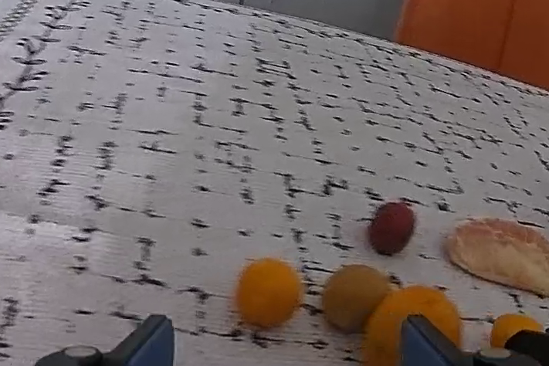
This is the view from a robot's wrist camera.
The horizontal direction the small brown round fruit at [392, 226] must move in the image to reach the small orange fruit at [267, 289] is left.
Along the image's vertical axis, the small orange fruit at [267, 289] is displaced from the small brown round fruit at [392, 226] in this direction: down.
